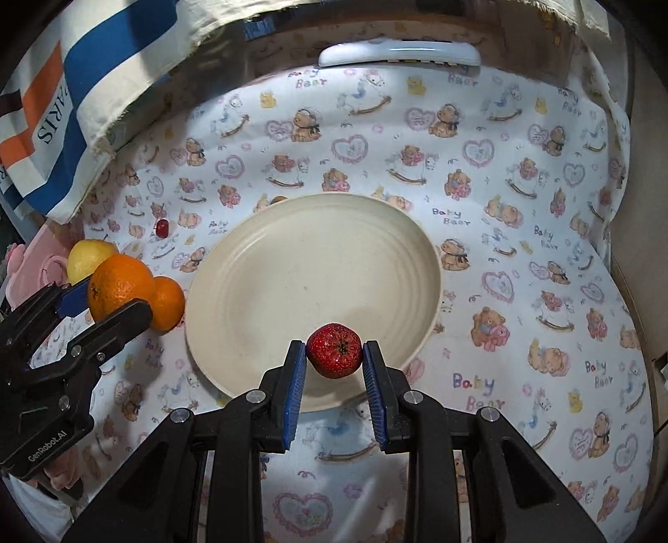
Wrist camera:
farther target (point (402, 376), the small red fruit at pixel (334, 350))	the small red fruit at pixel (334, 350)
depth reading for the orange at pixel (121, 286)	10.0 centimeters
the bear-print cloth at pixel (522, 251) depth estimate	21.0 centimeters
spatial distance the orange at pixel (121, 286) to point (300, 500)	15.5 centimeters
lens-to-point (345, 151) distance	22.9 centimeters
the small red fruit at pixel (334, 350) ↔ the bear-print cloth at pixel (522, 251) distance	22.4 centimeters
